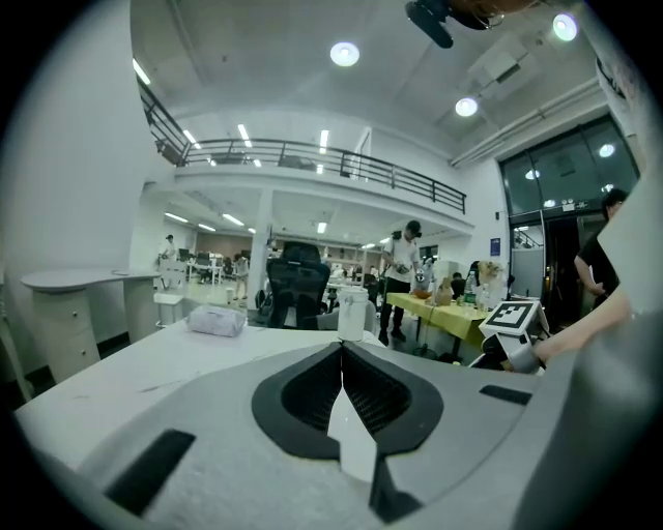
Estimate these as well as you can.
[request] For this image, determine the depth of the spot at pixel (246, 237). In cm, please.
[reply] 603.6 centimeters
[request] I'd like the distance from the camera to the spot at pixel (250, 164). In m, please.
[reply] 3.028 meters
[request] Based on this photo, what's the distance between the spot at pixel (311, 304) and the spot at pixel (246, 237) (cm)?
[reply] 619.8 centimeters
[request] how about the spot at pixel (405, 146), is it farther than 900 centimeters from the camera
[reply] no
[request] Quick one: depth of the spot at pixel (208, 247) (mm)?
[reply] 5686 millimeters
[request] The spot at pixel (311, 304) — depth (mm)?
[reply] 1234 millimeters
